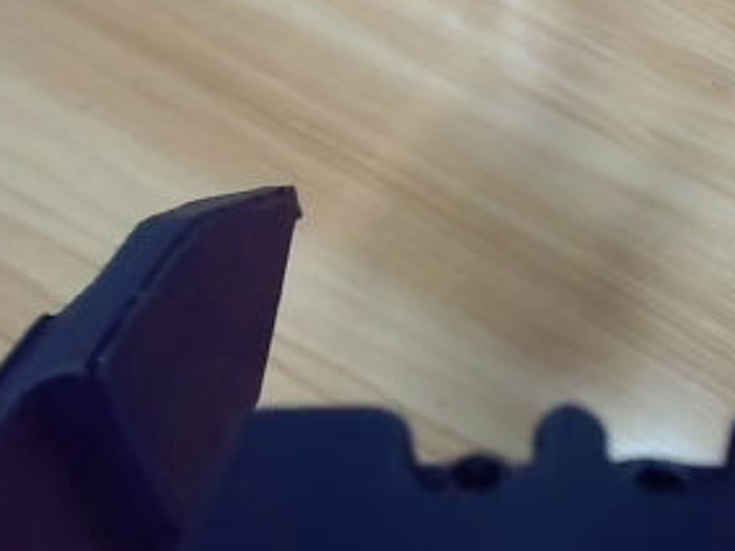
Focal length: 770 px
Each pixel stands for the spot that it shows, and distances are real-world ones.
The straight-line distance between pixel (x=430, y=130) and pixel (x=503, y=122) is 3.1 cm.
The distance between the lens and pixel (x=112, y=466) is 8.5 cm.
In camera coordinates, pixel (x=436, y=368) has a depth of 31.5 cm.
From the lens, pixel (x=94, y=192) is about 36.0 cm away.
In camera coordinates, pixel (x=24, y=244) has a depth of 36.3 cm.
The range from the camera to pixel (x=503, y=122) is 32.4 cm.
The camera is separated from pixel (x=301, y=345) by 32.9 cm.
